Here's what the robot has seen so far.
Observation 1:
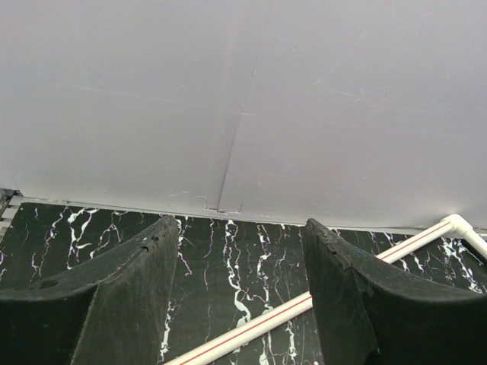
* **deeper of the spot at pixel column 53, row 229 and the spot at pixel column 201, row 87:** spot at pixel column 53, row 229
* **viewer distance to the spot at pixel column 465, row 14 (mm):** 403
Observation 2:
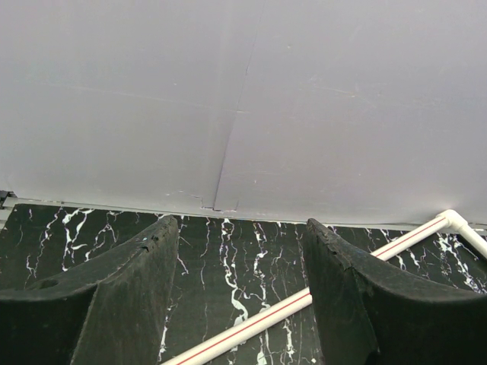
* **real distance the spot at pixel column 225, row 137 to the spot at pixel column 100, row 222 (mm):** 269
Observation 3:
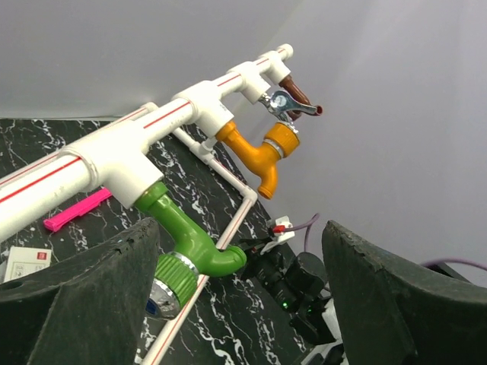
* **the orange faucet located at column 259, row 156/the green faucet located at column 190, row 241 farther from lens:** orange faucet
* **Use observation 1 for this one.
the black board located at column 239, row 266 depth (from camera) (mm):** 570
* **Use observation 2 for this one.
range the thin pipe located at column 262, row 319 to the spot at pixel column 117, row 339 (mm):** 443
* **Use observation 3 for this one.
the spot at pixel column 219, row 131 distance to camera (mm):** 362
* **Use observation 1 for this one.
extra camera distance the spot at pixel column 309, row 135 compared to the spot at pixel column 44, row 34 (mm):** 128
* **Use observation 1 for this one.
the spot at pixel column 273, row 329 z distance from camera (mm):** 502
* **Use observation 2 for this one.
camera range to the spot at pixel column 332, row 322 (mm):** 98
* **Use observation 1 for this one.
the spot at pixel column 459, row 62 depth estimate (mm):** 449
